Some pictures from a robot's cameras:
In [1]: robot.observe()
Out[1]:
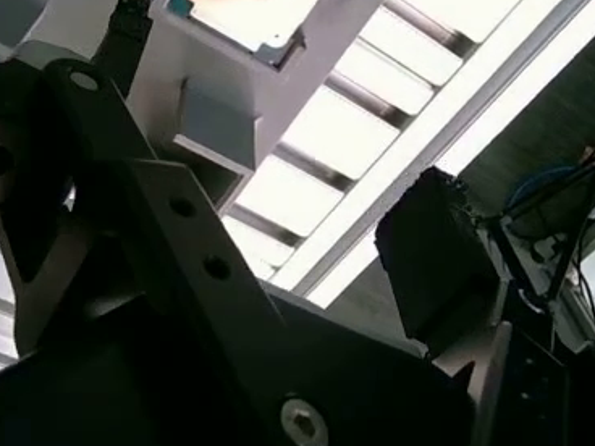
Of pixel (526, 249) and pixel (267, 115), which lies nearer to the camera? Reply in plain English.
When pixel (526, 249) and pixel (267, 115) are compared by distance to the camera, the closer is pixel (267, 115).
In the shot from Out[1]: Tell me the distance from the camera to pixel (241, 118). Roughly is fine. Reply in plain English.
Measured from the camera, pixel (241, 118) is 26 centimeters away.
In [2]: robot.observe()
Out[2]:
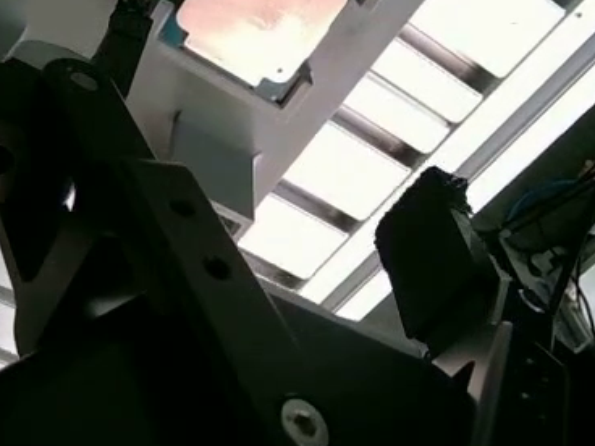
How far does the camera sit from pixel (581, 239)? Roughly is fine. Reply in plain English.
The depth of pixel (581, 239) is 112 centimeters.
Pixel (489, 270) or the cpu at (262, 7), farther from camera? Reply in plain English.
As for pixel (489, 270) and the cpu at (262, 7), the farther away is the cpu at (262, 7).
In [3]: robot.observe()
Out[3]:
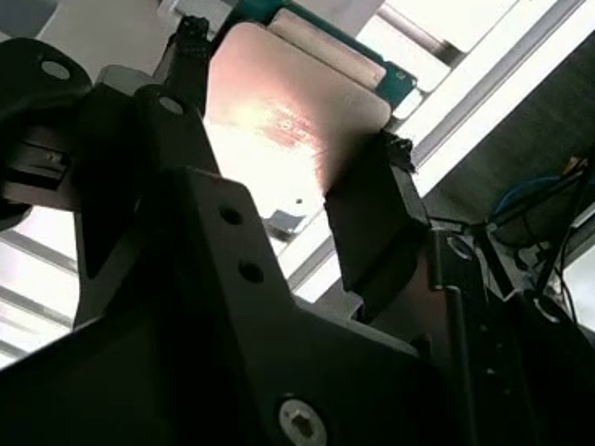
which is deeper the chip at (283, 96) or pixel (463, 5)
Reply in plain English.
As for the chip at (283, 96) and pixel (463, 5), the farther away is pixel (463, 5).
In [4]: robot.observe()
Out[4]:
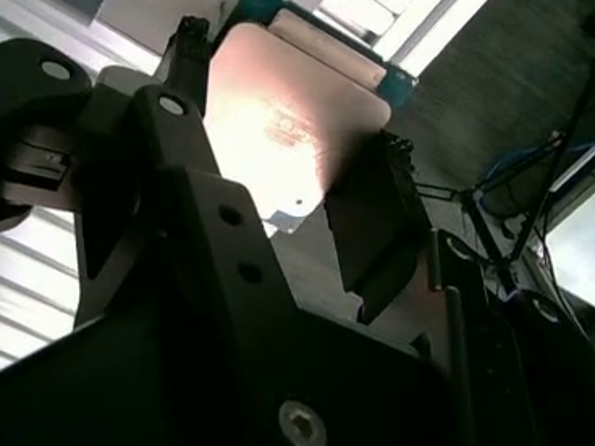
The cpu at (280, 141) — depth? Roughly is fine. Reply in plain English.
The distance between the lens and the cpu at (280, 141) is 15 centimeters.
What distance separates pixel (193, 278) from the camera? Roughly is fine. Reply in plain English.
The camera sees pixel (193, 278) at a depth of 8 centimeters.
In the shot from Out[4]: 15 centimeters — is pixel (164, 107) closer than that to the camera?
Yes.
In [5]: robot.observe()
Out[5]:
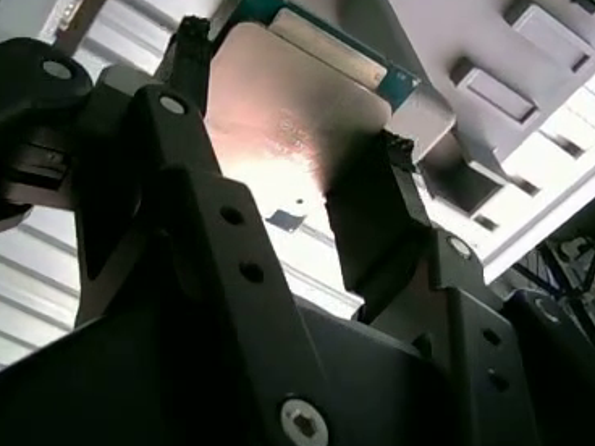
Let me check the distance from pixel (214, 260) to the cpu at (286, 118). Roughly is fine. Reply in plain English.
Measured in 3D, the distance from pixel (214, 260) to the cpu at (286, 118) is 7 centimeters.
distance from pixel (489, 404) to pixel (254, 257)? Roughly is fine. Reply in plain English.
The 3D distance between pixel (489, 404) and pixel (254, 257) comes to 3 centimeters.
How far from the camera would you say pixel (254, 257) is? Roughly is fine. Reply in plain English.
By my estimate, pixel (254, 257) is 8 centimeters from the camera.
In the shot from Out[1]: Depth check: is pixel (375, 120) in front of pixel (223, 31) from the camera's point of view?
No.
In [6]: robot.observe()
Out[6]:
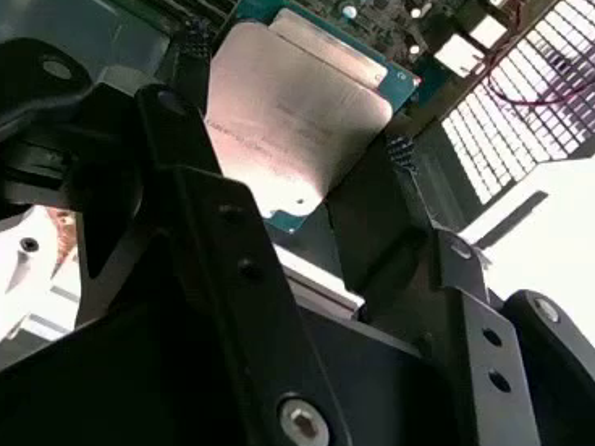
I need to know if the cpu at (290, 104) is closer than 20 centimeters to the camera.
Yes.
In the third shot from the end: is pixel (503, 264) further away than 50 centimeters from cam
Yes.
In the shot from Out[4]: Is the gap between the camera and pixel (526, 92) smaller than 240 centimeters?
Yes.
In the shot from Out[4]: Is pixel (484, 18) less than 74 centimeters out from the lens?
No.
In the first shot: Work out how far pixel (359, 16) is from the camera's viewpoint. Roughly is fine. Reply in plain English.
The z-distance from the camera to pixel (359, 16) is 24 centimeters.
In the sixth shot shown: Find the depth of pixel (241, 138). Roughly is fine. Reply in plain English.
Pixel (241, 138) appears at a camera distance of 15 centimeters.
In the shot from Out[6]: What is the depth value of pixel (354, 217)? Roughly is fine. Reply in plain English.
Pixel (354, 217) has a depth from the camera of 15 centimeters.
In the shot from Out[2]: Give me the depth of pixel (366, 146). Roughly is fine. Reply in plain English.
The z-distance from the camera to pixel (366, 146) is 25 centimeters.
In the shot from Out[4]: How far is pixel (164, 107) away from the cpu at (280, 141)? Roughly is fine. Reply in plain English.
A straight line from pixel (164, 107) to the cpu at (280, 141) would be 5 centimeters long.
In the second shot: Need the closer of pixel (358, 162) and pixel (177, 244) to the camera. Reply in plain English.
Comparing how far pixel (358, 162) and pixel (177, 244) are from the camera, the nearer is pixel (177, 244).
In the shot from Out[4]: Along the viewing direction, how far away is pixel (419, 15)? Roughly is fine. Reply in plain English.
From where the picture was taken, pixel (419, 15) is about 39 centimeters away.
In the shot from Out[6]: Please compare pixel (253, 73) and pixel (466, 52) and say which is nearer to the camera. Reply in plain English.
In the comparison between pixel (253, 73) and pixel (466, 52), the closer to the camera is pixel (253, 73).
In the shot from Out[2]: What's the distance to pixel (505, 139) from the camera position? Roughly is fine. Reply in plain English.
Measured from the camera, pixel (505, 139) is 26 centimeters away.
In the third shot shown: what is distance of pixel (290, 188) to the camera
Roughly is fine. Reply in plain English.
Pixel (290, 188) is at a depth of 16 centimeters.
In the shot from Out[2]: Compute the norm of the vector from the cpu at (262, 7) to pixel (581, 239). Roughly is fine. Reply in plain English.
A straight line from the cpu at (262, 7) to pixel (581, 239) would be 105 centimeters long.
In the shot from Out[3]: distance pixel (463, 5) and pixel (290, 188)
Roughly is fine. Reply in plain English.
The distance from pixel (463, 5) to pixel (290, 188) is 15 centimeters.
